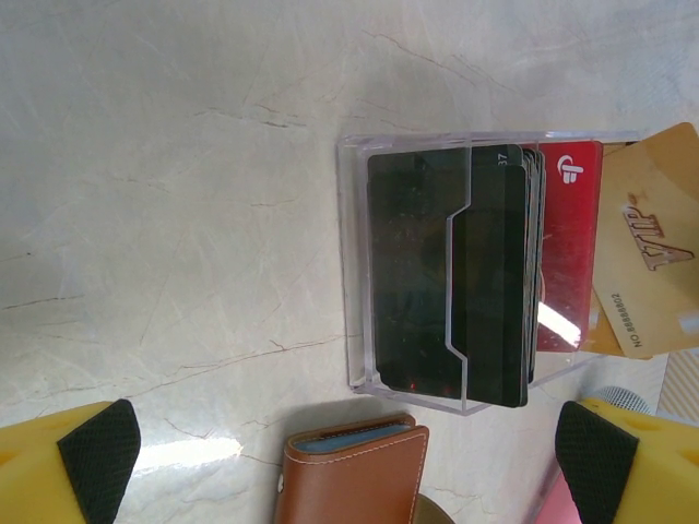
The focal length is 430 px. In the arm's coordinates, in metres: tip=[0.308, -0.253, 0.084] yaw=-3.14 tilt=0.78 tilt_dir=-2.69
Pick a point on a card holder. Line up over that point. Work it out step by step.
Card holder: at (347, 474)
Going straight down, the gripper lands at: (212, 349)
Error right in the picture ≈ 0.044 m
Error up in the picture ≈ -0.056 m
Picture right, in the arm's axes = (cos(yaw), sin(yaw)) = (cos(-3.14), sin(-3.14)) = (-1.000, -0.002)
Picture up, in the arm's axes = (-sin(yaw), cos(yaw)) = (0.002, -1.000)
Move = error right * picture right + error up * picture up = 0.044 * (-1.000, -0.002) + (-0.056) * (0.002, -1.000) = (-0.044, 0.056) m
New position = tip + move = (0.308, -0.253) + (-0.044, 0.056) = (0.264, -0.197) m
Distance to move = sqrt((-0.044)^2 + 0.056^2) = 0.071 m
Lined up before the move (within 0.02 m)? 0.071 >= 0.02, so no
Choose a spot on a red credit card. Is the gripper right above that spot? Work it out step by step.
Red credit card: at (573, 163)
Going straight down, the gripper lands at: (212, 349)
Error right in the picture ≈ 0.119 m
Error up in the picture ≈ 0.062 m
Picture right, in the arm's axes = (cos(yaw), sin(yaw)) = (cos(-3.14), sin(-3.14)) = (-1.000, -0.002)
Picture up, in the arm's axes = (-sin(yaw), cos(yaw)) = (0.002, -1.000)
Move = error right * picture right + error up * picture up = 0.119 * (-1.000, -0.002) + 0.062 * (0.002, -1.000) = (-0.119, -0.062) m
New position = tip + move = (0.308, -0.253) + (-0.119, -0.062) = (0.189, -0.315) m
Distance to move = sqrt((-0.119)^2 + (-0.062)^2) = 0.134 m
Lined up (within 0.02 m)? 0.134 >= 0.02, so no
